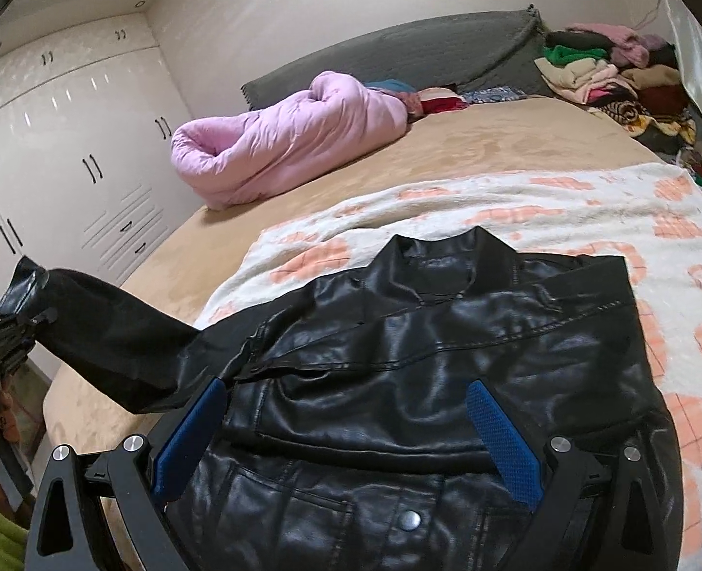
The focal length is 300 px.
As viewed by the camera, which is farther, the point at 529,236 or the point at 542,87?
the point at 542,87

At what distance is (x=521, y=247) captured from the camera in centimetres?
35.8

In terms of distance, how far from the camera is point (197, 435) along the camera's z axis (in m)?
0.083

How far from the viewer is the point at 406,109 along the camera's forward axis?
1.189 m

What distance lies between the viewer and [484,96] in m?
1.335

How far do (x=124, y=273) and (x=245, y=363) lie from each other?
2.019 metres

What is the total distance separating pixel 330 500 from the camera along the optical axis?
0.616 feet

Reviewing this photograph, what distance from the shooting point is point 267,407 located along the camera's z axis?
0.863ft

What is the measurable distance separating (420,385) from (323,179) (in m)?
0.809

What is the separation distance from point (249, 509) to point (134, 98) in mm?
2830

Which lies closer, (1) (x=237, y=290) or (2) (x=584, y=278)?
(2) (x=584, y=278)

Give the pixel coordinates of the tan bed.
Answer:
(495, 138)

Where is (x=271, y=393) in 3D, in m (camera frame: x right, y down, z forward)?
(-0.078, 0.106, 0.273)

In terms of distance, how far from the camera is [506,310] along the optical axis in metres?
0.254

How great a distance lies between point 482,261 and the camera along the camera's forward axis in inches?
12.53

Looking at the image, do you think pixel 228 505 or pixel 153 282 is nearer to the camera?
pixel 228 505

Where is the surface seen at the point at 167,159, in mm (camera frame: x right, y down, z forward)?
(-1551, -1093, 2035)

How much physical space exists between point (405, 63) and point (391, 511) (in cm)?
204.1
